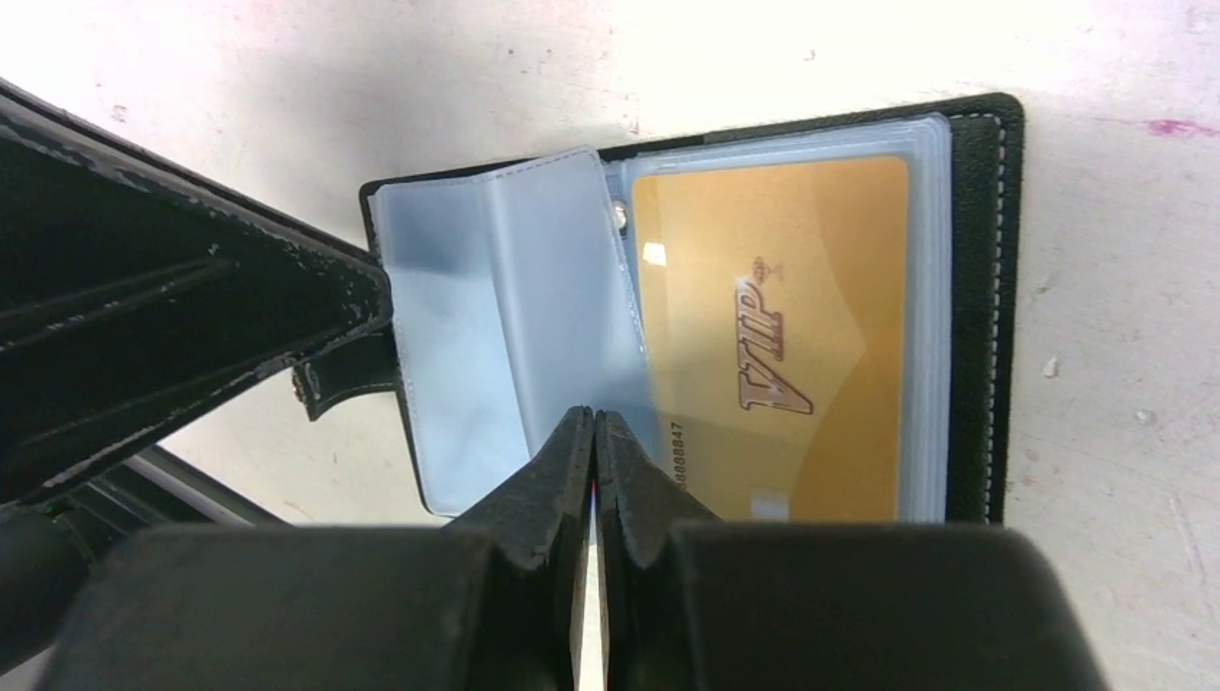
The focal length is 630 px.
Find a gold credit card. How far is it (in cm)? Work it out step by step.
Location: (773, 241)
Edges: (646, 338), (902, 338)
Size in the image = 902 - 646 = 256 px
True size ≈ 5.3 cm
Distance = focal length × true size / size in the image = 630 × 5.3 / 256 = 13.0 cm
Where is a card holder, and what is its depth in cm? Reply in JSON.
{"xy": [984, 118], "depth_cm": 10.9}
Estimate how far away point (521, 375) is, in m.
0.149
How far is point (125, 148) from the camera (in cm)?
10.7
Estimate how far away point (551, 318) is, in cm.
14.4
